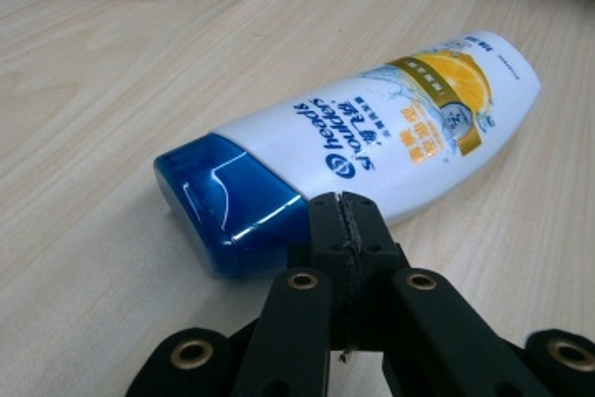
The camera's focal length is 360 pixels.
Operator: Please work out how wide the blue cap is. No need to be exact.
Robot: about 3 cm
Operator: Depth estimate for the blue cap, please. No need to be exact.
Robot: about 11 cm
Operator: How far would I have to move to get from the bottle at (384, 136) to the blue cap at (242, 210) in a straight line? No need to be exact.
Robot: about 6 cm
